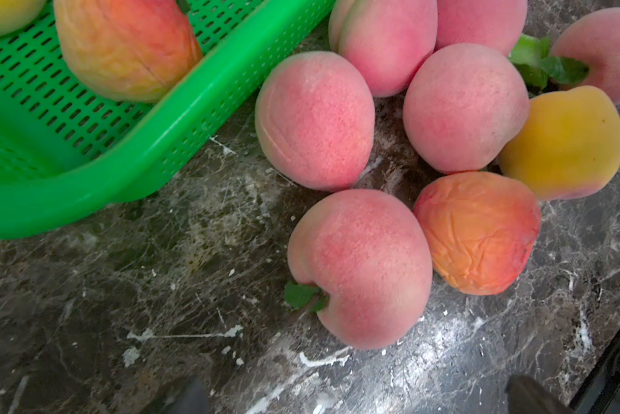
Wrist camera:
The arm's lateral step to align the jaws with the pink fuzzy peach at pixel column 358, row 249 is 2 mm to the right.
The forward distance from the fingertips along the gripper's pointing direction to the pink fuzzy peach at pixel column 358, row 249 is 62 mm.
You point straight at the glossy green perforated basket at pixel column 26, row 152 after moving 189 mm to the left and 35 mm up.
